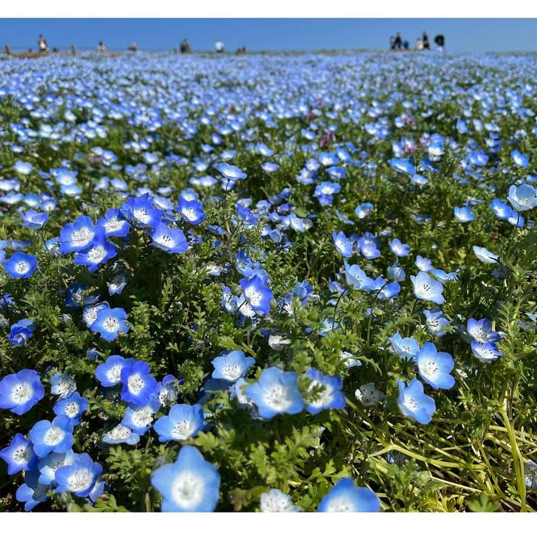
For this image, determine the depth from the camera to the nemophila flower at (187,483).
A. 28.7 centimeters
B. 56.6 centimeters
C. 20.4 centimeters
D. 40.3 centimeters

A. 28.7 centimeters

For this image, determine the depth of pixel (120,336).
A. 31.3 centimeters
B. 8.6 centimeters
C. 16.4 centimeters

A. 31.3 centimeters

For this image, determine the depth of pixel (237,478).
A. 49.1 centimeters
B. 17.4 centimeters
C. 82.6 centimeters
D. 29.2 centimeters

D. 29.2 centimeters

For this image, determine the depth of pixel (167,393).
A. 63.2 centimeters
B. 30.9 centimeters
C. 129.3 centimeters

B. 30.9 centimeters

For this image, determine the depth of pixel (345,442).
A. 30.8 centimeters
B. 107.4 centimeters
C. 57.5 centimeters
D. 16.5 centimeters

A. 30.8 centimeters

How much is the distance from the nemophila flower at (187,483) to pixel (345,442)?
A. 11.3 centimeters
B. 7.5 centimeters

B. 7.5 centimeters

